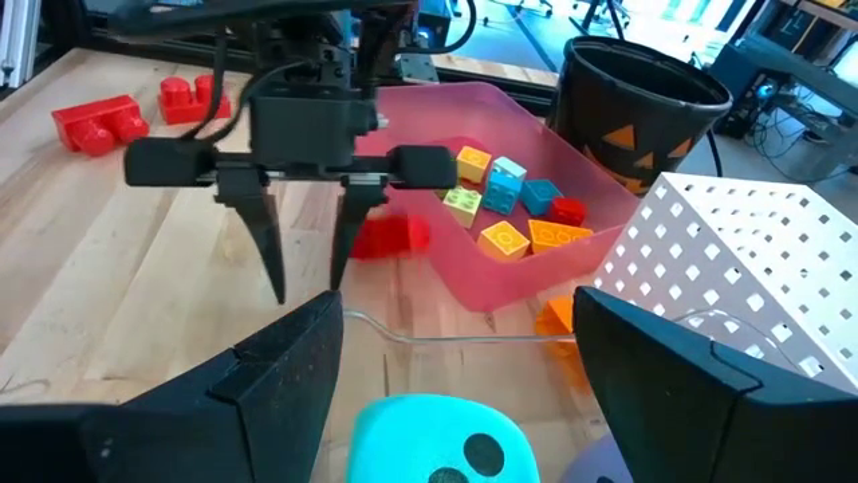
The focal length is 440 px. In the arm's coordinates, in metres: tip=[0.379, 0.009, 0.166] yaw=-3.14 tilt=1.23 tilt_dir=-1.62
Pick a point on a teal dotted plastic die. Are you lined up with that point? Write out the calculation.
Teal dotted plastic die: pixel (429, 440)
Spot straight below the gripper: (417, 471)
Offset right in the image: about 0.005 m
Offset up in the image: about 0.012 m
Image right, in the arm's axes = (cos(yaw), sin(yaw)) = (cos(-3.14), sin(-3.14)) = (-1.000, -0.002)
Image up, in the arm's axes = (-sin(yaw), cos(yaw)) = (0.002, -1.000)
Move = offset right * image right + offset up * image up = 0.005 * (-1.000, -0.002) + 0.012 * (0.002, -1.000) = (-0.005, -0.012) m
New position = tip + move = (0.379, 0.009) + (-0.005, -0.012) = (0.374, -0.003) m
Length of the move = sqrt((-0.005)^2 + (-0.012)^2) = 0.013 m
Lined up (within 0.02 m)? 0.013 < 0.02, so yes
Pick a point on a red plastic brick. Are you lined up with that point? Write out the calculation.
Red plastic brick: pixel (389, 235)
Spot straight below the gripper: (417, 471)
Offset right in the image: about -0.021 m
Offset up in the image: about 0.204 m
Image right, in the arm's axes = (cos(yaw), sin(yaw)) = (cos(-3.14), sin(-3.14)) = (-1.000, -0.002)
Image up, in the arm's axes = (-sin(yaw), cos(yaw)) = (0.002, -1.000)
Move = offset right * image right + offset up * image up = -0.021 * (-1.000, -0.002) + 0.204 * (0.002, -1.000) = (0.021, -0.204) m
New position = tip + move = (0.379, 0.009) + (0.021, -0.204) = (0.400, -0.195) m
Length of the move = sqrt(0.021^2 + (-0.204)^2) = 0.205 m
Lined up (within 0.02 m)? 0.205 >= 0.02, so no
